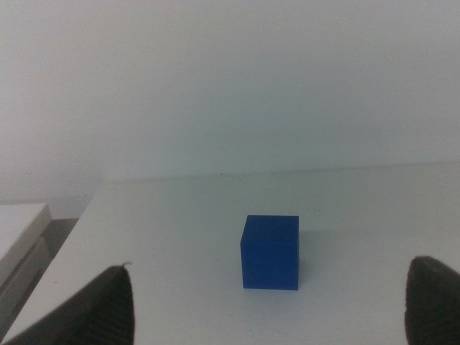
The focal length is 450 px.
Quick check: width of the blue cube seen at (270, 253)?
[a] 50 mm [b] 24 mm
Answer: a
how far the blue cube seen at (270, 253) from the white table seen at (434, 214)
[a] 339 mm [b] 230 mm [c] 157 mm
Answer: b
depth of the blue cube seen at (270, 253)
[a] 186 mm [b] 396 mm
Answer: b
